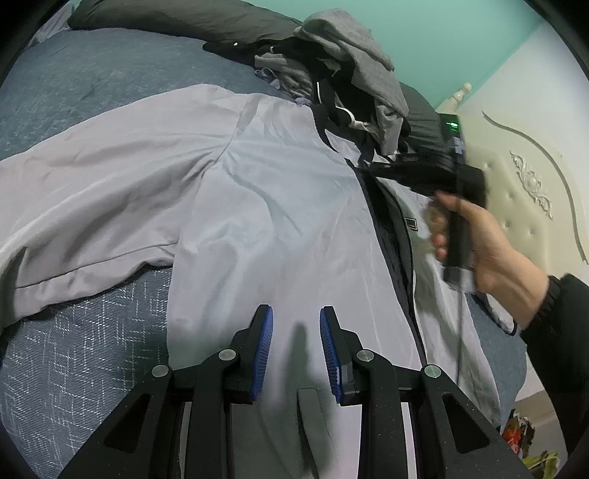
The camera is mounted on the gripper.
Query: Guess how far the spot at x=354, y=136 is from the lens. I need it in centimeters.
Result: It's roughly 41.7 centimeters from the lens.
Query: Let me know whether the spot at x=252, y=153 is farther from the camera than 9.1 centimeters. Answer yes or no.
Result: yes
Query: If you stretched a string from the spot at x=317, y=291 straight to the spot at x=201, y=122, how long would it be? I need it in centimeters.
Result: About 17.7 centimeters apart.
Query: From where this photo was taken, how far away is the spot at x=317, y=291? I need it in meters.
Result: About 0.168 meters from the camera.
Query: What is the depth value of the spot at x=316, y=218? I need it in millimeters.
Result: The camera is 199 millimeters from the spot at x=316, y=218.
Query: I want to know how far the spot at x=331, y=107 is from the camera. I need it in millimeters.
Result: Somewhere near 394 millimeters.
